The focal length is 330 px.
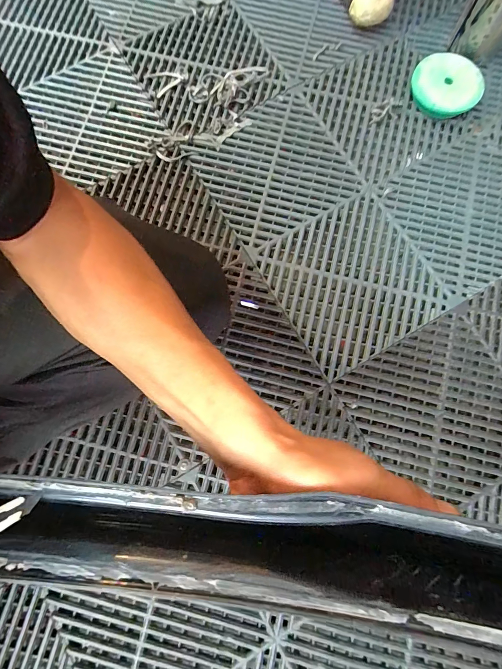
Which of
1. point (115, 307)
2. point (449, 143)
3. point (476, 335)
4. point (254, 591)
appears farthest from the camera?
point (449, 143)

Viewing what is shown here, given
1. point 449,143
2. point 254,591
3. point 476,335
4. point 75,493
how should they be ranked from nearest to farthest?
point 254,591, point 75,493, point 476,335, point 449,143

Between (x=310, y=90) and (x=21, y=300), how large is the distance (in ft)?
1.617

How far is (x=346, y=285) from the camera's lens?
437 mm

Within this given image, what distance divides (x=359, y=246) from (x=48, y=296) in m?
0.380

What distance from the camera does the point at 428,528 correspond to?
158mm

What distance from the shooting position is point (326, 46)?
0.516m

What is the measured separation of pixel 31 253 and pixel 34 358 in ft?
0.402

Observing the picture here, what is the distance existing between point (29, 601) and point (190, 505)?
36.0 cm

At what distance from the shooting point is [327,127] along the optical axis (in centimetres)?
48.5

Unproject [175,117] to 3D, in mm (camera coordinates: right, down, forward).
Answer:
(-112, -321, 490)

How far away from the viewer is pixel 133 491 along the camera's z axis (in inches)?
6.86

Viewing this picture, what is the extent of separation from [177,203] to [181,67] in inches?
8.62

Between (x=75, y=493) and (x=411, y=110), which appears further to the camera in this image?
(x=411, y=110)

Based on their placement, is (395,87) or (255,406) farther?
(395,87)

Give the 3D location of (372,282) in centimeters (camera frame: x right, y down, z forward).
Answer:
(16.3, -7.0, 44.2)

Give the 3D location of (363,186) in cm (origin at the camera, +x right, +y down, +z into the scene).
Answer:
(16.0, -21.0, 46.7)

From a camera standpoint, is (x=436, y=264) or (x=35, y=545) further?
(x=436, y=264)

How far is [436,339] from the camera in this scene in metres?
0.423

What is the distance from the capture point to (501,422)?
0.408 m

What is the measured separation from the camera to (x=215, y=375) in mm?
213

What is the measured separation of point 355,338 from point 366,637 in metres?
0.332

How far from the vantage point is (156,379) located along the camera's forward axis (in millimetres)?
220
